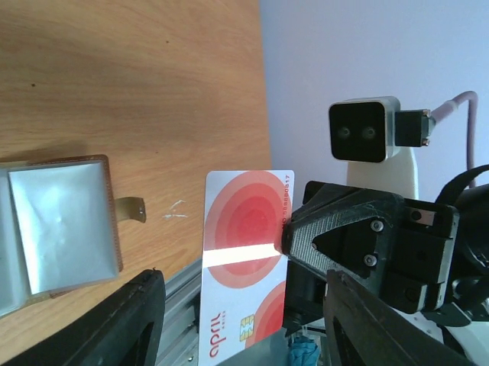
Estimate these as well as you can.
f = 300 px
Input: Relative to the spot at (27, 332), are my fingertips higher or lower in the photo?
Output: higher
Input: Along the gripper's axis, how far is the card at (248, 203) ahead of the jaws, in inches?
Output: 1.6
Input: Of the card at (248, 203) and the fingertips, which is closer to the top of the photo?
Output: the card at (248, 203)
